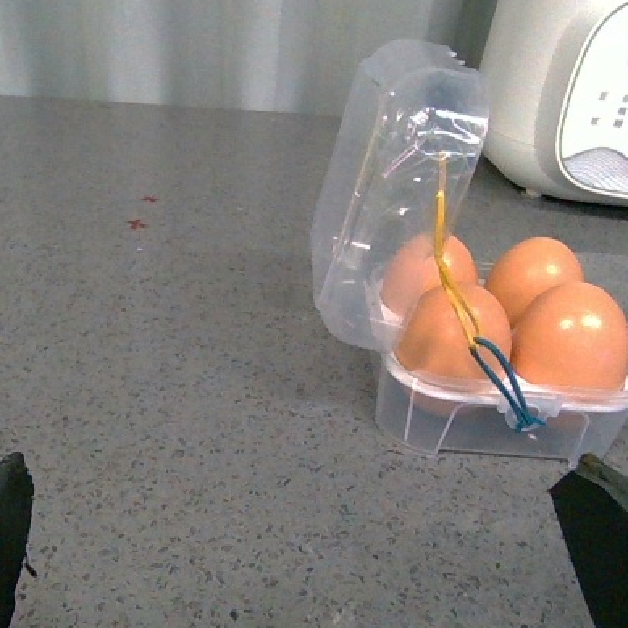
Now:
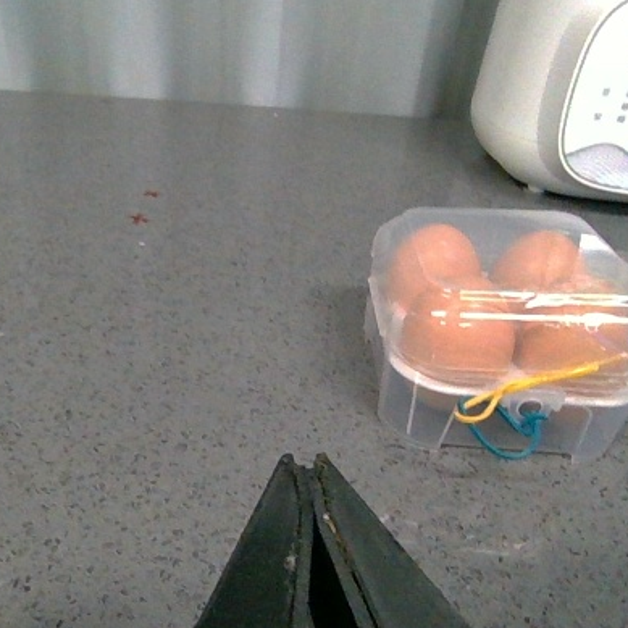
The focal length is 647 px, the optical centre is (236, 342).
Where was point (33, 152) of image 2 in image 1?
[31, 157]
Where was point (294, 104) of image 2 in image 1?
[292, 108]
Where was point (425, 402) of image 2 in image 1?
[422, 408]
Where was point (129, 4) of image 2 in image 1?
[128, 9]
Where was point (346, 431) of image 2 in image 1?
[343, 437]
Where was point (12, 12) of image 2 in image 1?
[10, 17]
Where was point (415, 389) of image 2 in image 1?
[412, 395]
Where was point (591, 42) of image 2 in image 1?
[588, 47]
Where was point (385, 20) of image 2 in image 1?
[382, 24]
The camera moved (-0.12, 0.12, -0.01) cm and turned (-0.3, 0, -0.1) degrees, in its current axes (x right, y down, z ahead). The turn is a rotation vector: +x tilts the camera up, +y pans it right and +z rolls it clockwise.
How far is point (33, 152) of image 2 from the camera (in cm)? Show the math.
Same point in image 1: (31, 157)
Lens distortion: small
Without the rotation = (31, 157) rotated by (0.3, 0, 0.1) degrees = (31, 153)
Shift in x = 31 − 33 = -2 px, too small to triangulate
Estimated depth ≈ 53.2 cm
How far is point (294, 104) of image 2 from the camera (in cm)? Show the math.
Same point in image 1: (292, 108)
Lens distortion: small
Without the rotation = (292, 108) rotated by (0.3, 0, 0.1) degrees = (293, 104)
Shift in x = 293 − 294 = -1 px, too small to triangulate
Estimated depth ≈ 71.2 cm
